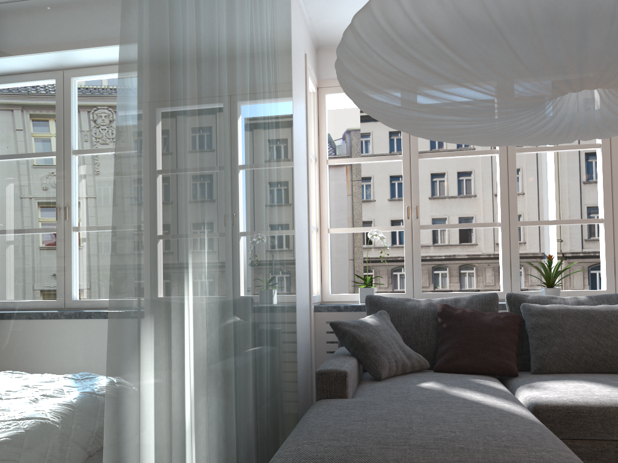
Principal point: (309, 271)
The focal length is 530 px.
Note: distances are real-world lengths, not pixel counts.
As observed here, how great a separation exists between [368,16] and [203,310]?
0.96m

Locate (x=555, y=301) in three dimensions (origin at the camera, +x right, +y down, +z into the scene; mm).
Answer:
(1490, 182, 3225)

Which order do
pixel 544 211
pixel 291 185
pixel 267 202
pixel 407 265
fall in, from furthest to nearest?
pixel 544 211 > pixel 407 265 > pixel 291 185 > pixel 267 202

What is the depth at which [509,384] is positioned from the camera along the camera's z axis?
289cm

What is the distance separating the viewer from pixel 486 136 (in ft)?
6.04

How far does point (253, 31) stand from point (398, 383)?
181 cm

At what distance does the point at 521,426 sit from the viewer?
74.0 inches

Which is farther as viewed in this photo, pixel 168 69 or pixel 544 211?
pixel 544 211

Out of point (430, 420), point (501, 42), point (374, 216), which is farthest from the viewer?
point (374, 216)

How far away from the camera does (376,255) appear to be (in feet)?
201

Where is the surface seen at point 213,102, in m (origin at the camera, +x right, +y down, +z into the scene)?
(-0.32, -0.57, 1.81)

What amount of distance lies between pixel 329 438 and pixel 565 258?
175 ft

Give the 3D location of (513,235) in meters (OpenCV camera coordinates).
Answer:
(1.47, -0.26, 3.83)

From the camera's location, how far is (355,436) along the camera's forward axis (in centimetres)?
179

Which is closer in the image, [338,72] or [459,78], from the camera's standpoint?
[459,78]

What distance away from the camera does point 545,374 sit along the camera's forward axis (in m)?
2.91

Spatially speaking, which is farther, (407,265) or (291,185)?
(407,265)

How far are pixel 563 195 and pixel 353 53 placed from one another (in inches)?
2136

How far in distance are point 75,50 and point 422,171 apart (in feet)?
198

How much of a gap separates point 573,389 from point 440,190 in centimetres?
5787

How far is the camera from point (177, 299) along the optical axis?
58.3 inches

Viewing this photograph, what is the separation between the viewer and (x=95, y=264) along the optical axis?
1091mm

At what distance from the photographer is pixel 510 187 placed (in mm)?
3842
